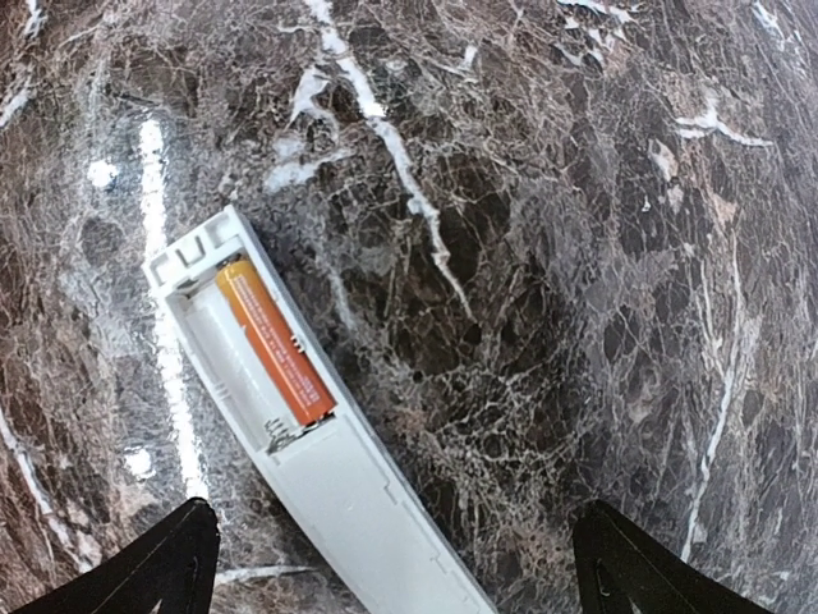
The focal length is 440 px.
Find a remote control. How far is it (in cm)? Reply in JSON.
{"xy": [364, 505], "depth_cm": 10.3}
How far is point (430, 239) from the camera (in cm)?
12.9
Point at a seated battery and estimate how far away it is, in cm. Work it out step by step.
Pixel: (272, 339)
Edge pixels: (228, 266), (320, 418)
Span in pixels = sqrt((320 - 228)^2 + (418 - 266)^2) = 178 px
Physical span: about 4.4 cm
Depth = focal length * physical span / span in pixels = 440 * 4.4 / 178 = 10.9 cm
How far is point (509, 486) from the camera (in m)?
0.13
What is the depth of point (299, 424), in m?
0.10
